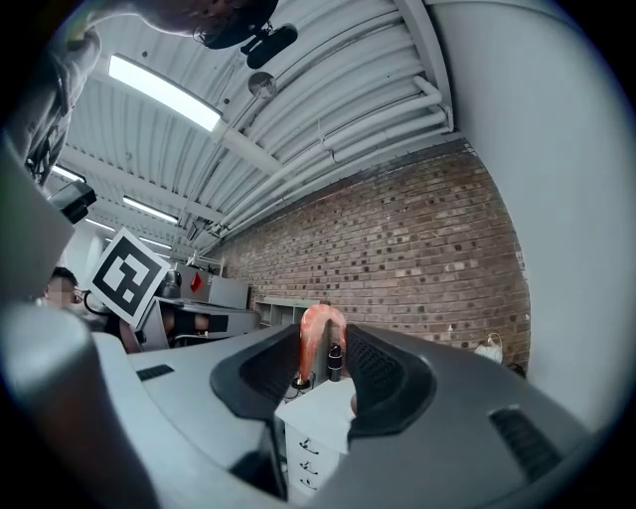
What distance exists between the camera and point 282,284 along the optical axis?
1.560m

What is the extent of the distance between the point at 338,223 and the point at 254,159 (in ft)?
3.727

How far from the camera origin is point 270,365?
0.219ft

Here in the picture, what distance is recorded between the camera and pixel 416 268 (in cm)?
86.6

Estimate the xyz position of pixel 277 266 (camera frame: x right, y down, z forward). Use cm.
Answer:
(-51.5, 15.9, 168.8)

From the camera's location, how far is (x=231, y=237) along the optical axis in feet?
9.711

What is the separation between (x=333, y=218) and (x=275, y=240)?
2.789 ft

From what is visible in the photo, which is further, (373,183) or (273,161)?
(273,161)

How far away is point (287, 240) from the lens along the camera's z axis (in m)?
1.708

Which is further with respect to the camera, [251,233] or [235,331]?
[251,233]

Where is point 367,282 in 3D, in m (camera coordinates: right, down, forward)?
(0.318, 0.212, 1.042)

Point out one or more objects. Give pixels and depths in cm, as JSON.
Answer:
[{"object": "shrimp", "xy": [305, 344], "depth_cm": 10.0}]

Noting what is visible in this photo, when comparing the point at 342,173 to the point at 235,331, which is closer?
the point at 235,331

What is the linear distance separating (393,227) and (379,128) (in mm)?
800

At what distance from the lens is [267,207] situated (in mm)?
1902

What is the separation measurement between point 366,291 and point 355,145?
1.154 meters

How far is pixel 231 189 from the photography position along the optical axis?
206.3 centimetres

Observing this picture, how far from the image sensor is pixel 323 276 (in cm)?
127.8
